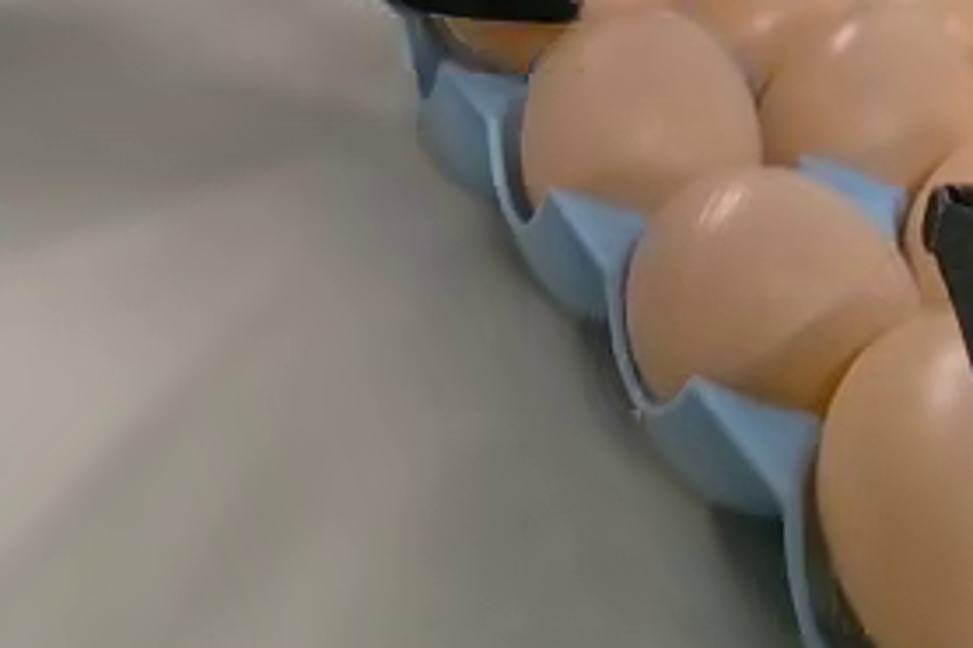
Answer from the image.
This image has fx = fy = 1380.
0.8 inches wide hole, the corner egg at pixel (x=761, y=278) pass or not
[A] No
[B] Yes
A
